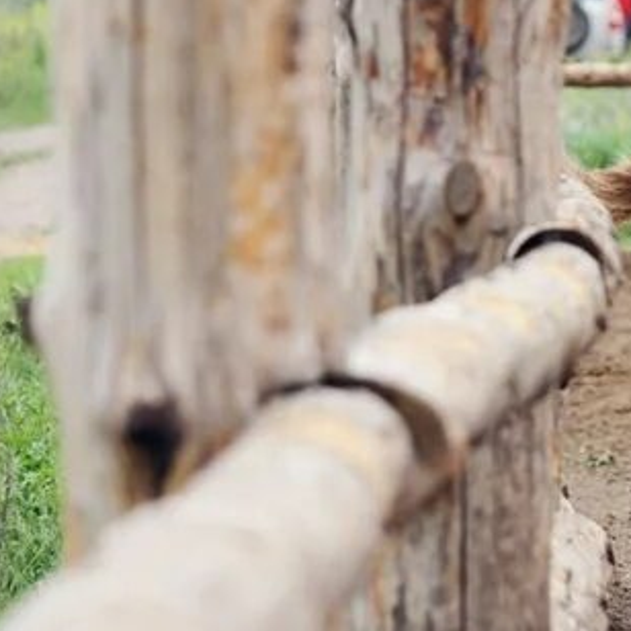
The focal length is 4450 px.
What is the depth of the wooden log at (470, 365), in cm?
342.9
